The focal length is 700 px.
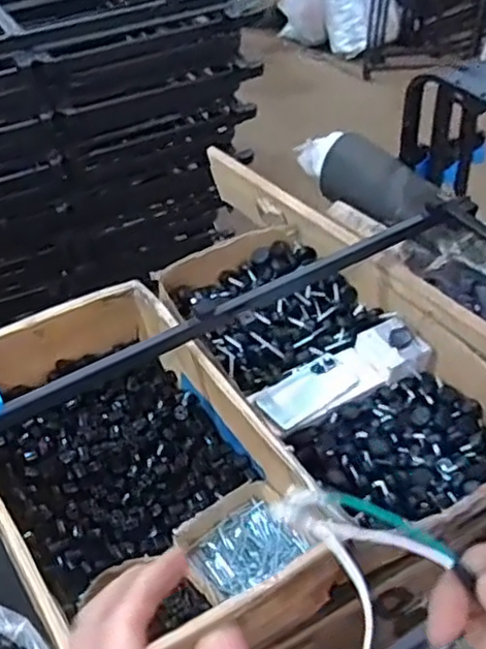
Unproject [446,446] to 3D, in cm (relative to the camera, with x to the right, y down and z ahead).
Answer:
(28.4, 17.4, 101.0)

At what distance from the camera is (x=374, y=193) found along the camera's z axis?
128.9 centimetres

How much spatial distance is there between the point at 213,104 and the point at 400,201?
2.990ft

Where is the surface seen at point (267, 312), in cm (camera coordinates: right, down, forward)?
(3.9, -1.8, 117.4)

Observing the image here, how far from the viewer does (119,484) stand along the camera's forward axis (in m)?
0.946

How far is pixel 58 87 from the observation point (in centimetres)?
149.8

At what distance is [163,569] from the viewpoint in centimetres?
34.6

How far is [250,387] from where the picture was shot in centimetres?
111.7

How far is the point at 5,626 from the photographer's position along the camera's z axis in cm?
70.5

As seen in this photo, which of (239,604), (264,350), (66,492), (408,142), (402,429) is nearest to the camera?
(239,604)

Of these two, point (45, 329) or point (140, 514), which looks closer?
point (140, 514)

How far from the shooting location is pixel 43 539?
34.73 inches

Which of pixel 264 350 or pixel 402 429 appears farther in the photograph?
pixel 264 350

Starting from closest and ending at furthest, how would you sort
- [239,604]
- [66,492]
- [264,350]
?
[239,604], [66,492], [264,350]

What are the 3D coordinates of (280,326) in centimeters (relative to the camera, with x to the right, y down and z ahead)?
(5.9, 0.4, 117.2)

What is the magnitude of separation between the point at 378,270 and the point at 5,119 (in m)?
0.918

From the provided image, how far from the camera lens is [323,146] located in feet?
4.627

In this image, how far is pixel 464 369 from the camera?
1051mm

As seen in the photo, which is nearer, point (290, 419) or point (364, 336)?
point (290, 419)

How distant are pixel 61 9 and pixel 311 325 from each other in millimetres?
1730

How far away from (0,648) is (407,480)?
1.869 ft

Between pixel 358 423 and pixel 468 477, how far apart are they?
0.165 metres

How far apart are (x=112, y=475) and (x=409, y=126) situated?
0.800 meters
